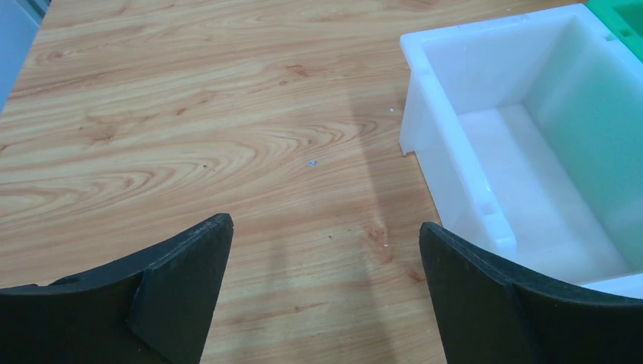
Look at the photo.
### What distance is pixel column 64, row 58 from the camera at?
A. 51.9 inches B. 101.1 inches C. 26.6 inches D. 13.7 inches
D.

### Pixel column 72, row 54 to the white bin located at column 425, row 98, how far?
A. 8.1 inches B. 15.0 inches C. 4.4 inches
B.

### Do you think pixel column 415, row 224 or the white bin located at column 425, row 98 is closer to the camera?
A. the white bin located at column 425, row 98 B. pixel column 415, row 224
A.

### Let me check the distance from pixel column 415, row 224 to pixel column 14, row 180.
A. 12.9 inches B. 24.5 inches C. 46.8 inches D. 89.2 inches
A.

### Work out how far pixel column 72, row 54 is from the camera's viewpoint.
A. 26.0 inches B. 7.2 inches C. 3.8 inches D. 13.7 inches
D.

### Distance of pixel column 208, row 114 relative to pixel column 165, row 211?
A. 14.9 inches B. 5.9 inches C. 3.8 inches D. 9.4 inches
C.

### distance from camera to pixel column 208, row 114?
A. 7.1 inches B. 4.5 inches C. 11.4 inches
C.

